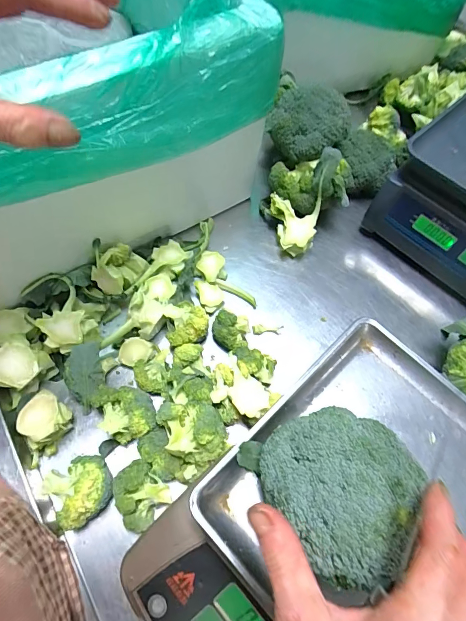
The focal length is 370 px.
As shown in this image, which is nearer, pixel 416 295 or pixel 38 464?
pixel 38 464

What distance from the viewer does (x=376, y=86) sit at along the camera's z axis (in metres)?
0.727

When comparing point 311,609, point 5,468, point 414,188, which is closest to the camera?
point 311,609

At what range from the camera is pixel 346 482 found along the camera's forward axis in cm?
22.8

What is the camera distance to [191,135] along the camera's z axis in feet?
1.267

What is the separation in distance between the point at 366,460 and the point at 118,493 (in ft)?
0.820

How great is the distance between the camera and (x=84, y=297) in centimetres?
47.1

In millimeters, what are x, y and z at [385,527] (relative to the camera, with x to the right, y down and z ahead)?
(89, 127, 215)

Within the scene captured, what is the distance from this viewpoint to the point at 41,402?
0.400 metres

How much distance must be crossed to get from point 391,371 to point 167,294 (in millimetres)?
286

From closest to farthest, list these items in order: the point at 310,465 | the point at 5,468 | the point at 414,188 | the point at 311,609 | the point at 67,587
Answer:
the point at 311,609 < the point at 310,465 < the point at 67,587 < the point at 5,468 < the point at 414,188

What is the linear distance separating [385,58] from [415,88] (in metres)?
0.080

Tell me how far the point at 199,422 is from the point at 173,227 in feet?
0.992

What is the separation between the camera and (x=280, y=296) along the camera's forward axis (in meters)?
0.523

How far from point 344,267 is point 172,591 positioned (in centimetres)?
44.6

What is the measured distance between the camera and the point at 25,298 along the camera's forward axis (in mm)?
457

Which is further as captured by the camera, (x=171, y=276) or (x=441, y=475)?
(x=171, y=276)

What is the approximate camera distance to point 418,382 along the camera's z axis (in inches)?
14.05

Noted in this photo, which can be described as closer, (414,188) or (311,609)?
(311,609)

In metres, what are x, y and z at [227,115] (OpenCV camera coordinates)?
(-0.006, -0.212, 0.400)

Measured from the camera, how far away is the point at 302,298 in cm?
52.1

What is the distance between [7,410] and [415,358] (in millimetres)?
447

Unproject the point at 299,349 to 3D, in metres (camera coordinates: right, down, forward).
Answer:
(0.090, 0.053, 0.495)
